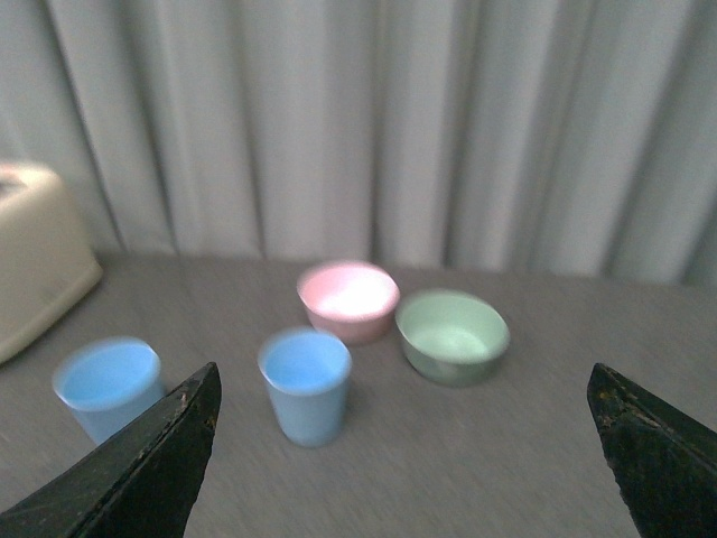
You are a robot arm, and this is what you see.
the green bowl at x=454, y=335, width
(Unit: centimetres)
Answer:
12.2 cm
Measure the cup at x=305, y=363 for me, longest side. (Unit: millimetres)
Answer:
107 mm
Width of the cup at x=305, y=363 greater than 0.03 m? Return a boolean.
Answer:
true
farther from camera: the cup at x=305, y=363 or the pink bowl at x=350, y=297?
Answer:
the pink bowl
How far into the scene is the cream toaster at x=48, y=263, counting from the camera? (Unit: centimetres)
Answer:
53.9 cm
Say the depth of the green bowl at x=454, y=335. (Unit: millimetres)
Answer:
537 mm
